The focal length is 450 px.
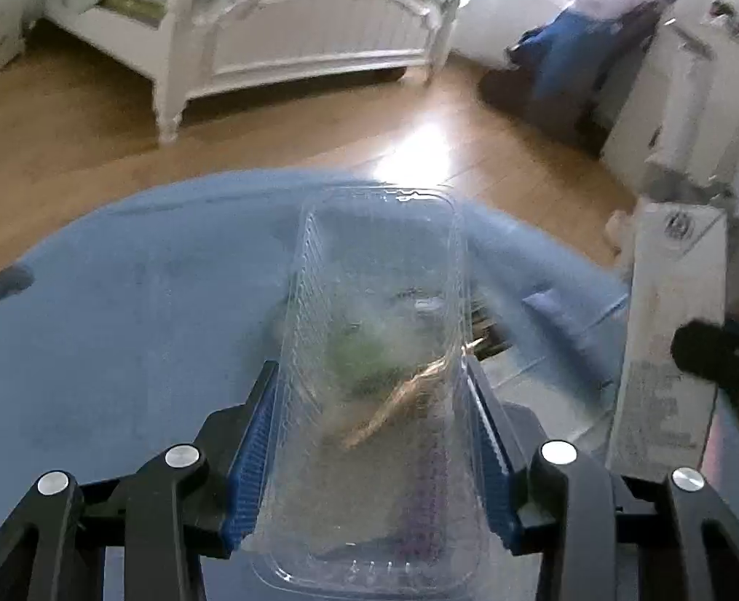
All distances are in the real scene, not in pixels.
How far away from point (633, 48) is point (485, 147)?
50.26 inches

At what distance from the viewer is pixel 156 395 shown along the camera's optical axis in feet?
0.64

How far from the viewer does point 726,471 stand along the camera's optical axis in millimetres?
242

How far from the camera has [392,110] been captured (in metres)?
2.10

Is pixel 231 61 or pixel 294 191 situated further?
pixel 231 61

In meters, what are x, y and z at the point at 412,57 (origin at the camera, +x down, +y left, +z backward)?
(-1.405, -0.252, -2.337)

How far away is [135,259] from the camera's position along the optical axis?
24.3 cm

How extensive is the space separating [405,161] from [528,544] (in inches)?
68.75

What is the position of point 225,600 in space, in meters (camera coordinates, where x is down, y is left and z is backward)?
(0.120, 0.056, -0.142)

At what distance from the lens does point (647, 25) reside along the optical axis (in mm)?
1922

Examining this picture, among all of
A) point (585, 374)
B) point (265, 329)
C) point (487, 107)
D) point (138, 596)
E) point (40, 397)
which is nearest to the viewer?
point (138, 596)

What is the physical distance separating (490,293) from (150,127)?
1562 mm

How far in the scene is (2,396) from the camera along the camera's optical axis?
0.523ft

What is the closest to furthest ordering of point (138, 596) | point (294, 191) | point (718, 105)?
point (138, 596) → point (294, 191) → point (718, 105)

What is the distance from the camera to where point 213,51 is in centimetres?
127.2

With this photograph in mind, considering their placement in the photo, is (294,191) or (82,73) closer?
(294,191)

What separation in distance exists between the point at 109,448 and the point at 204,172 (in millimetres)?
1293

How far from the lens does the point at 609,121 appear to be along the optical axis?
94.09 inches

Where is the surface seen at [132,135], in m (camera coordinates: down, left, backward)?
(-0.568, 0.850, -1.361)

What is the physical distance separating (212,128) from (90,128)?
19.02 inches

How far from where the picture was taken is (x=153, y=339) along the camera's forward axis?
0.706ft

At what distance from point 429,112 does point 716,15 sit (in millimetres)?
2031

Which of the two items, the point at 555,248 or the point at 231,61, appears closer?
the point at 555,248
